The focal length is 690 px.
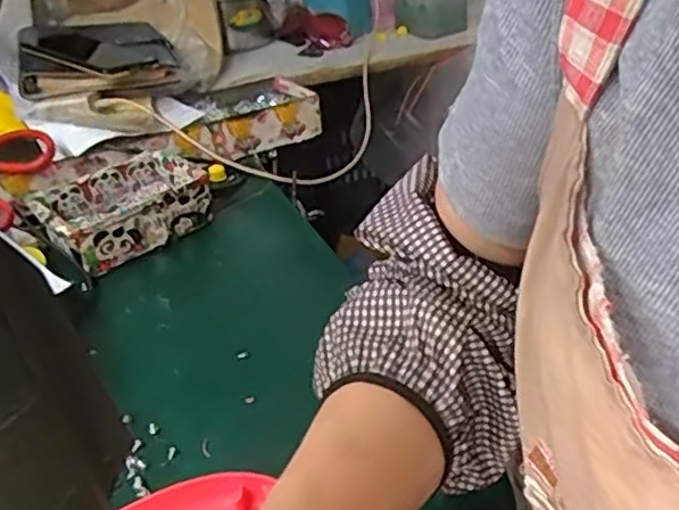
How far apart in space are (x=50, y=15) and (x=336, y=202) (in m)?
0.58

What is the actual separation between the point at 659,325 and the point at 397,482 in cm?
12.4

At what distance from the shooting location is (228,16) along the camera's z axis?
1.03 meters

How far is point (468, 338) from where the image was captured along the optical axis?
1.003 feet

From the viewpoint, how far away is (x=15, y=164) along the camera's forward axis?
0.69m

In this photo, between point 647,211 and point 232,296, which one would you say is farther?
point 232,296

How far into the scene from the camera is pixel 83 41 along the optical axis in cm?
96.3

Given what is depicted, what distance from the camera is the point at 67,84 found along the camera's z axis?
813 millimetres

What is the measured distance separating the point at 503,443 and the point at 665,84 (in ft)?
0.63

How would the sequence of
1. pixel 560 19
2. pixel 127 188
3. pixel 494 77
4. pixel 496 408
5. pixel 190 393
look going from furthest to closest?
pixel 127 188 → pixel 190 393 → pixel 496 408 → pixel 494 77 → pixel 560 19

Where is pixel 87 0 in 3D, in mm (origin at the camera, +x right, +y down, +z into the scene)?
(-424, -426, 1193)

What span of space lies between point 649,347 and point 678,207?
0.129 feet

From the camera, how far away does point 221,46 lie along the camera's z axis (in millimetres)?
1015

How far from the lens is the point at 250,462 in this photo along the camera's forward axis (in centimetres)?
46.4

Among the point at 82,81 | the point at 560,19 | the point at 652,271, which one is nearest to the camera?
the point at 652,271

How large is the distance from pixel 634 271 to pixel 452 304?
0.13m

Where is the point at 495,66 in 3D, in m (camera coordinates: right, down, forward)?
(0.062, -0.074, 0.275)

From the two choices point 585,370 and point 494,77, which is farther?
point 494,77

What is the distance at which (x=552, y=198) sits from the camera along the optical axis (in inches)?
9.18

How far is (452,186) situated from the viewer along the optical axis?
320 millimetres

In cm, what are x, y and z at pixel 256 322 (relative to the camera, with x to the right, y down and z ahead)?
(-6.9, 5.7, 57.9)

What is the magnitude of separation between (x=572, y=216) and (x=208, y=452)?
330 mm

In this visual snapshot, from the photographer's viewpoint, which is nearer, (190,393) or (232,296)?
(190,393)
